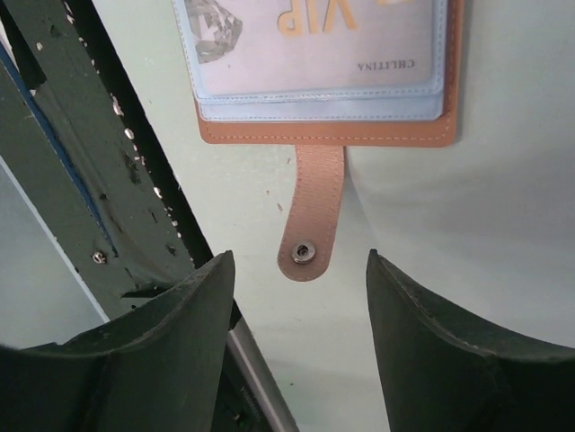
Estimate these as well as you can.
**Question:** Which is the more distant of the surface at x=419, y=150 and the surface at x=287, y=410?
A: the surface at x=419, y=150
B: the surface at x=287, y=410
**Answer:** B: the surface at x=287, y=410

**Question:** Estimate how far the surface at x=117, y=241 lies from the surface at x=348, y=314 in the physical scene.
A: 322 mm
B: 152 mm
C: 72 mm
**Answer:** B: 152 mm

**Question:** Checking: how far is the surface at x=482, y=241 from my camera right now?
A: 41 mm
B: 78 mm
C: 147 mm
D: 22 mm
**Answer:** C: 147 mm

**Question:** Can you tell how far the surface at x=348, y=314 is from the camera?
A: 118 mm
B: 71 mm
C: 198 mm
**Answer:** C: 198 mm

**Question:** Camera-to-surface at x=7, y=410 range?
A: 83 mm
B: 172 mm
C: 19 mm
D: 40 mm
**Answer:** D: 40 mm

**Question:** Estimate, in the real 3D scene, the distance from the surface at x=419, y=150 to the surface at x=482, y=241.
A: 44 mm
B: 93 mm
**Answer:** A: 44 mm

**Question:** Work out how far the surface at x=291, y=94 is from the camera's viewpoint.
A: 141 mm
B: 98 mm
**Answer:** A: 141 mm

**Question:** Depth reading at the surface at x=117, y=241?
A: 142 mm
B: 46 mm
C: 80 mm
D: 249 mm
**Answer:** D: 249 mm

